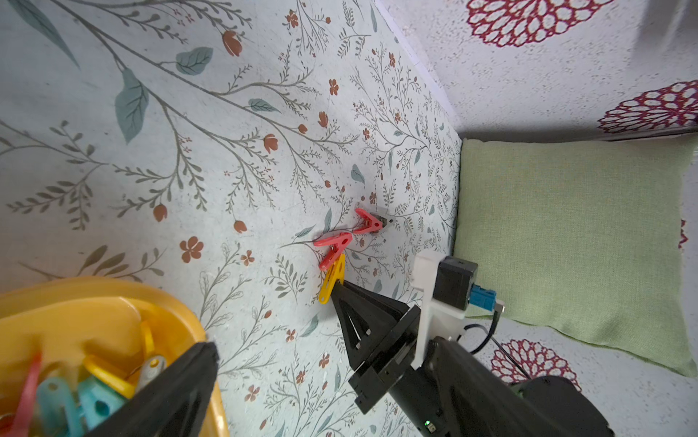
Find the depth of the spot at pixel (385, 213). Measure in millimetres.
Somewhere near 367 mm.
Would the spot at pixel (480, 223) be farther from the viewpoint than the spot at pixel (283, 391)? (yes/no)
Yes
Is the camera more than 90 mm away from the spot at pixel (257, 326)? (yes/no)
Yes
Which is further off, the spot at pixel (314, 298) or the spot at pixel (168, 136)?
The spot at pixel (314, 298) is more distant.
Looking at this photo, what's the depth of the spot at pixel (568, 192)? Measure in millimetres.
The spot at pixel (568, 192) sits about 487 mm away.
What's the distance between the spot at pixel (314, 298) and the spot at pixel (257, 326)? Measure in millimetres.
My estimate is 70 mm.
